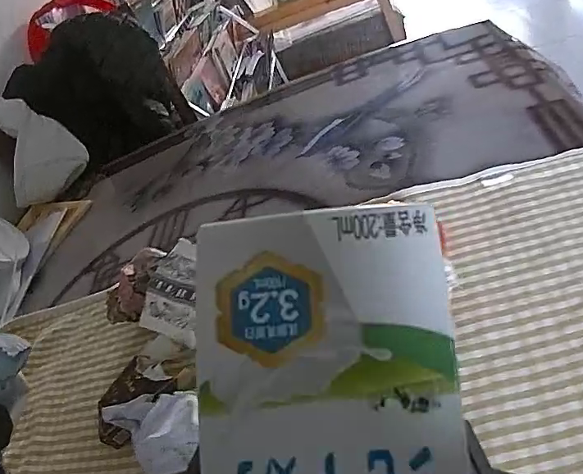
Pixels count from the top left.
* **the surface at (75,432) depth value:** 38.3 cm
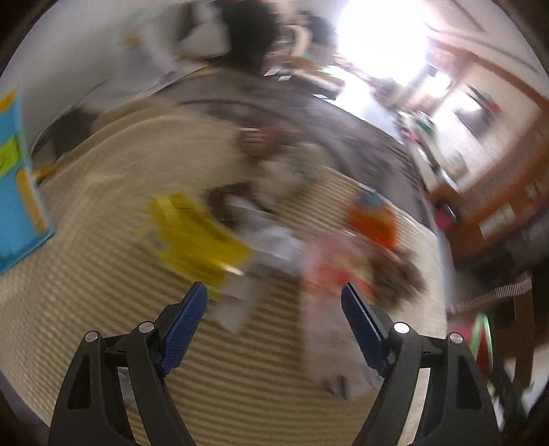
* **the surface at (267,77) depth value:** 51.9 cm
